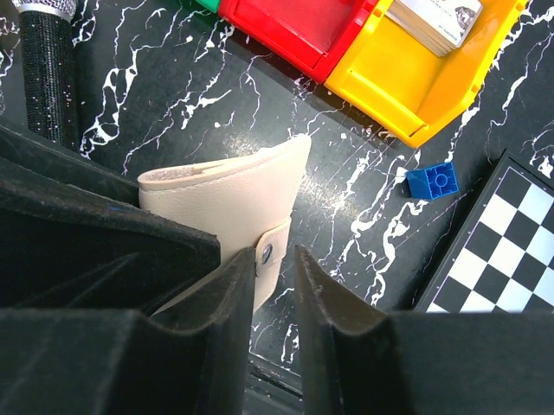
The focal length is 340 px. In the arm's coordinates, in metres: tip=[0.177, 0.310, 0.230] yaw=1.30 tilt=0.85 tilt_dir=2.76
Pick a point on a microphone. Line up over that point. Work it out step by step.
Microphone: pixel (45, 19)
Spot straight below the gripper: (273, 255)
Gap right in the image ≈ -0.177 m
Gap up in the image ≈ 0.179 m
Image right, in the arm's axes = (cos(yaw), sin(yaw)) = (cos(1.30), sin(1.30)) = (0.267, 0.964)
Image up, in the arm's axes = (-sin(yaw), cos(yaw)) = (-0.964, 0.267)
Move = gap right × image right + gap up × image up = -0.177 × (0.267, 0.964) + 0.179 × (-0.964, 0.267) = (-0.220, -0.123) m
Goal = tip + move = (0.177, 0.310) + (-0.220, -0.123) = (-0.043, 0.187) m
Distance to move = √((-0.220)² + (-0.123)²) = 0.252 m
Already lined up (within 0.02 m)? 0.252 ≥ 0.02, so no
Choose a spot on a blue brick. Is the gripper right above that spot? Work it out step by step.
Blue brick: pixel (434, 181)
Spot straight below the gripper: (273, 255)
Gap right in the image ≈ 0.187 m
Gap up in the image ≈ 0.047 m
Image right, in the arm's axes = (cos(yaw), sin(yaw)) = (cos(1.30), sin(1.30)) = (0.267, 0.964)
Image up, in the arm's axes = (-sin(yaw), cos(yaw)) = (-0.964, 0.267)
Move = gap right × image right + gap up × image up = 0.187 × (0.267, 0.964) + 0.047 × (-0.964, 0.267) = (0.005, 0.193) m
Goal = tip + move = (0.177, 0.310) + (0.005, 0.193) = (0.182, 0.503) m
Distance to move = √(0.005² + 0.193²) = 0.193 m
Lined up (within 0.02 m)? 0.193 ≥ 0.02, so no
